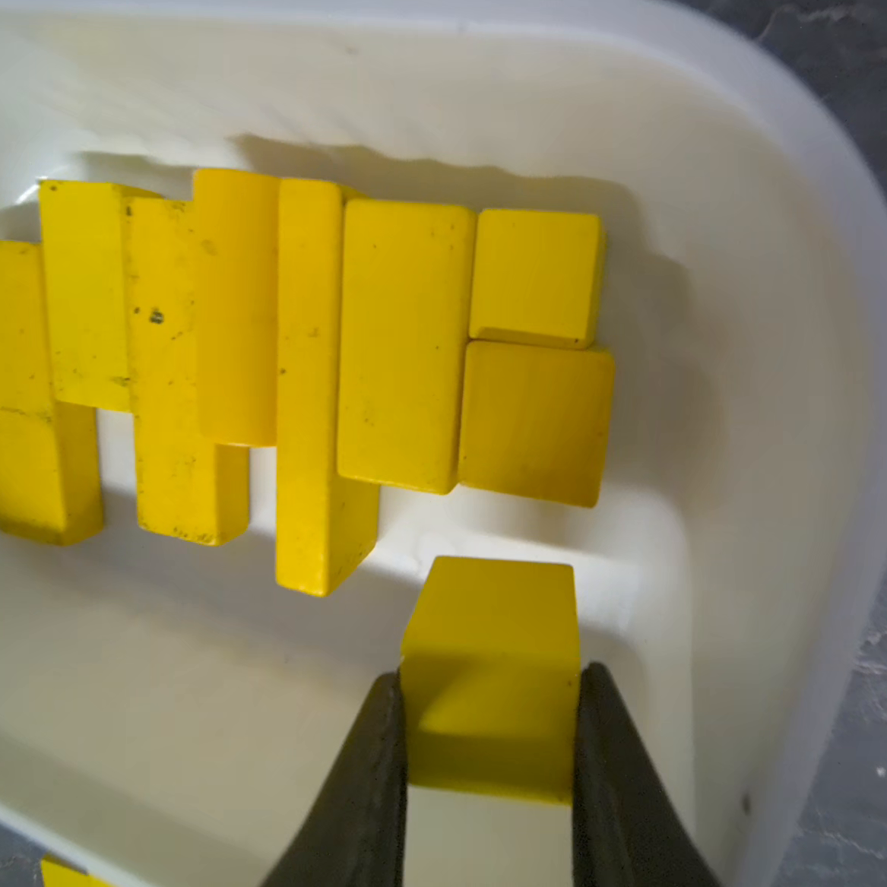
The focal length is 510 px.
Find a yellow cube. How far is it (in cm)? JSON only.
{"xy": [492, 615], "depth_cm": 9.5}
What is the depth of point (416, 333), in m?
0.112
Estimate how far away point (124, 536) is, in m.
0.180
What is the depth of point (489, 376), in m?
0.110
